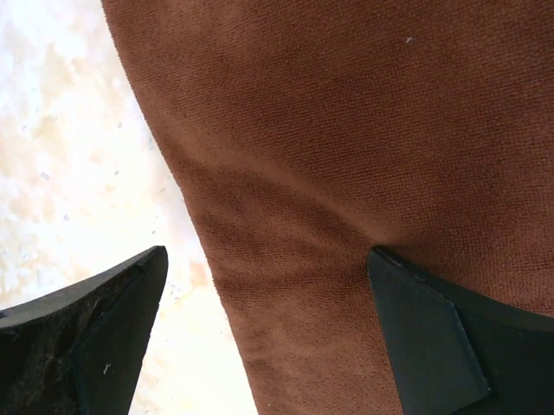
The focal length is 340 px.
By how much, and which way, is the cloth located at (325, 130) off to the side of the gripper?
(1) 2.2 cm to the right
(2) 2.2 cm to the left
1
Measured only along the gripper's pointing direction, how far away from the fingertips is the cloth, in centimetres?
2.3 cm
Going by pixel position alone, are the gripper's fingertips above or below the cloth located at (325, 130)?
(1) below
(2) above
1
